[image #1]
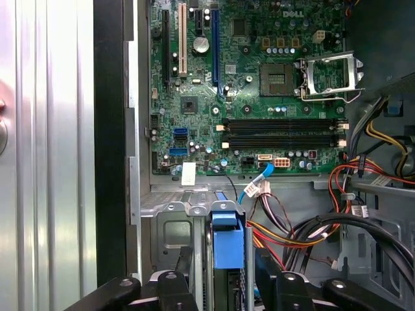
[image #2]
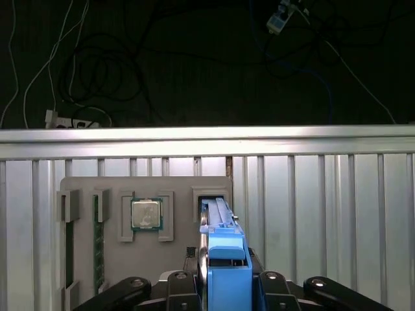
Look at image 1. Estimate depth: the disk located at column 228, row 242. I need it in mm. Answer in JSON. {"value_mm": 178}
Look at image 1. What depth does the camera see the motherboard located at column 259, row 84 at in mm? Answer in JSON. {"value_mm": 321}
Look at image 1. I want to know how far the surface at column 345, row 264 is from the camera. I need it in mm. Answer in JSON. {"value_mm": 282}
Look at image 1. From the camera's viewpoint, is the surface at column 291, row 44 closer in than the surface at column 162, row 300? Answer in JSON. {"value": false}
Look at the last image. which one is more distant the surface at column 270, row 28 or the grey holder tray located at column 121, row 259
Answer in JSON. {"value": "surface at column 270, row 28"}
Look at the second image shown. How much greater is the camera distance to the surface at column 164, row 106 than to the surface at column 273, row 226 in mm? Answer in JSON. {"value_mm": 825}
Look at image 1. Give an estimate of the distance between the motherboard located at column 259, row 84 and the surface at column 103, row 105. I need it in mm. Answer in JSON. {"value_mm": 215}
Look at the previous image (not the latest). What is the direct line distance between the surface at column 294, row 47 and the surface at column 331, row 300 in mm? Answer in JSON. {"value_mm": 298}
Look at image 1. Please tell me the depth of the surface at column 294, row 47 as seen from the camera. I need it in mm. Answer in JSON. {"value_mm": 318}
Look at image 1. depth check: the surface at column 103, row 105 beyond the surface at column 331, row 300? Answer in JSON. {"value": true}
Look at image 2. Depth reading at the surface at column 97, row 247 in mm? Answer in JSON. {"value_mm": 290}
